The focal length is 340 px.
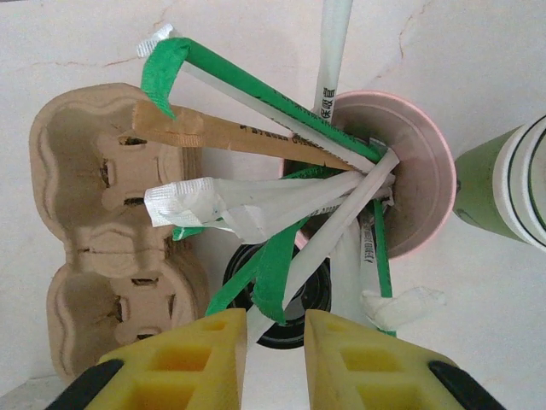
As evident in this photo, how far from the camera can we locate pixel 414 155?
0.22 metres

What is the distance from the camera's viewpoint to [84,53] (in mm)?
309

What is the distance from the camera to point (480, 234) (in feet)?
0.94

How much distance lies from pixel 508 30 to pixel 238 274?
1.031ft

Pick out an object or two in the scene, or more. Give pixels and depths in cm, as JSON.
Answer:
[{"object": "takeout coffee", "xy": [503, 183], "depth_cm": 18.1}]

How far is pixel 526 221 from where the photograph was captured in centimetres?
17.2

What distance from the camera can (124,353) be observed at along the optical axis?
0.07 meters

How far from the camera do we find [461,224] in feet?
0.94

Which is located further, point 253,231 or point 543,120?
point 543,120

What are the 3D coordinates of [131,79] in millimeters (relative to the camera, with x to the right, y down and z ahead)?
(-128, -115, 306)

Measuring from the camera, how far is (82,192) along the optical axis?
0.24m

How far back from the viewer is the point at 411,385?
2.29 inches

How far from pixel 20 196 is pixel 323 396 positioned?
35.5cm

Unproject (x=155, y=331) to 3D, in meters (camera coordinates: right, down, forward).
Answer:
(-0.092, 0.101, 0.265)

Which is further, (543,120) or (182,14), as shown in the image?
(182,14)

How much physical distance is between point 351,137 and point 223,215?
11.9cm

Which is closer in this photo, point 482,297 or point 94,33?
point 482,297

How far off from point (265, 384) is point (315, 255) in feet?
0.66
